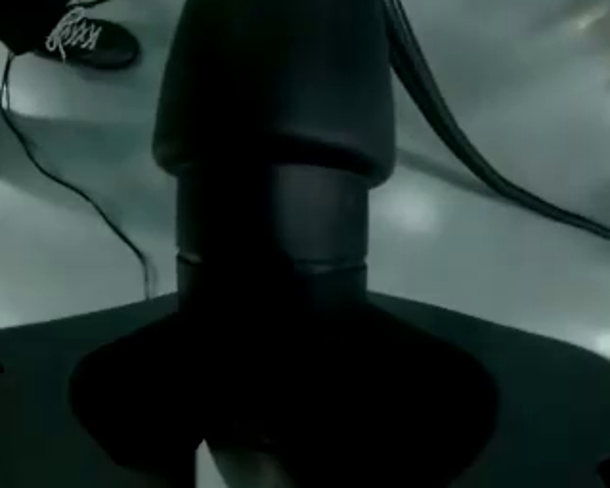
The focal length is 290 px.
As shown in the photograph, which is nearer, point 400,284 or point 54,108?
point 54,108

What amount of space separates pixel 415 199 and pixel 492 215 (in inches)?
11.02

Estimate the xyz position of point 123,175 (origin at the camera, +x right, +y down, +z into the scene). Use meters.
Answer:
(-0.350, -0.113, 0.489)

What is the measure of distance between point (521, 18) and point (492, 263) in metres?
0.92

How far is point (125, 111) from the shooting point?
1.539ft

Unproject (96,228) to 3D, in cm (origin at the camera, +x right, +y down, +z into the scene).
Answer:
(-39.5, -0.6, 48.8)

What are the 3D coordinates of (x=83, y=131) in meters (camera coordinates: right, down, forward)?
(-0.442, -0.193, 0.451)

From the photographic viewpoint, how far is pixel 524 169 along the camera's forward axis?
2.605 ft

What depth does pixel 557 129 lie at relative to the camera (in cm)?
83.7

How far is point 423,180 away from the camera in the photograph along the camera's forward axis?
686 millimetres

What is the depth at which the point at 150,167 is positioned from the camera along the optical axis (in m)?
0.50

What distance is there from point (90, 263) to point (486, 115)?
1061 millimetres

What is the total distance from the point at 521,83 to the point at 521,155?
26.3 centimetres

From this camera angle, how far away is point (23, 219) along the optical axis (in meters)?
0.44

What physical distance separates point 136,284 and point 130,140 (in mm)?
279

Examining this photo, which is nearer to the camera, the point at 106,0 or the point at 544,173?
the point at 106,0

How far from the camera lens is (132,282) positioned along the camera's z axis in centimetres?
52.3

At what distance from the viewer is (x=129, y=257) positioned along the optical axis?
20.24 inches

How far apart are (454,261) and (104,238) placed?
0.80 metres

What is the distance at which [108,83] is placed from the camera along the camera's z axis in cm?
44.8

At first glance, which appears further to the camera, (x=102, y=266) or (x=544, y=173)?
(x=544, y=173)
